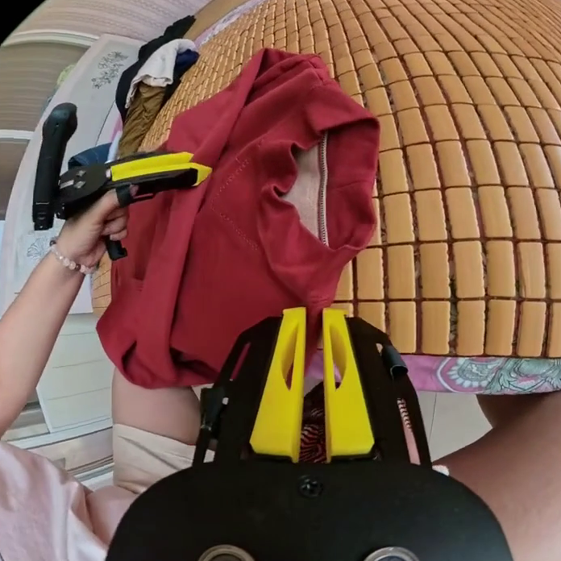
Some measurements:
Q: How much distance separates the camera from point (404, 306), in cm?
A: 14.5 centimetres.
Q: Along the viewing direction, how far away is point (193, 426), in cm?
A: 32.3 centimetres.
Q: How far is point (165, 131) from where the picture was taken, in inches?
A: 17.4 inches.
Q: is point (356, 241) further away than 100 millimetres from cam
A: Yes.
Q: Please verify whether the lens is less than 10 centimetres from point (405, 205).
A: No.
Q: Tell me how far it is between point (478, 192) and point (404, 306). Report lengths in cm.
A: 10.1 centimetres.
